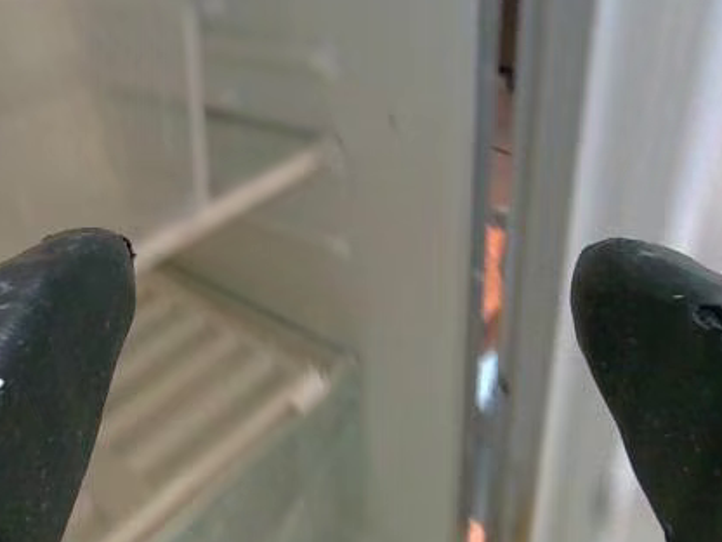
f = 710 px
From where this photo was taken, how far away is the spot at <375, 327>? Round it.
0.52 metres
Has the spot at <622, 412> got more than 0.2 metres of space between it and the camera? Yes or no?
no
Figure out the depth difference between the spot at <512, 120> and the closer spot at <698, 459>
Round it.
0.30 metres
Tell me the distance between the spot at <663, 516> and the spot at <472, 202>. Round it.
0.34 metres
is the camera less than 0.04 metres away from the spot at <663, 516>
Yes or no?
no
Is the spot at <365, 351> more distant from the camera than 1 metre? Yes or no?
no
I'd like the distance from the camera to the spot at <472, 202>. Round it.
0.42 metres
